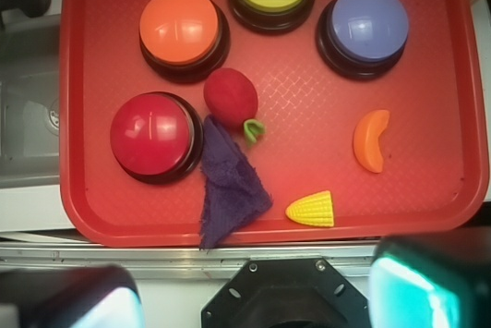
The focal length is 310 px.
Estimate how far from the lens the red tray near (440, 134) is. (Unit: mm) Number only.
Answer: 300
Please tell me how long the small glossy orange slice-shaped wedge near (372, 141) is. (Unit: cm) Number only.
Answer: 5.5
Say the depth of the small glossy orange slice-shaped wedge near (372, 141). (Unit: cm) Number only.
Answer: 28.3
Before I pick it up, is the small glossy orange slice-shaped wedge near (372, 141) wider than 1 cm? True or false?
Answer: True
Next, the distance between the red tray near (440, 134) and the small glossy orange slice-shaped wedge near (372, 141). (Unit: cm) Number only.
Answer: 8.0
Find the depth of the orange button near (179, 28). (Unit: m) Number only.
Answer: 0.263
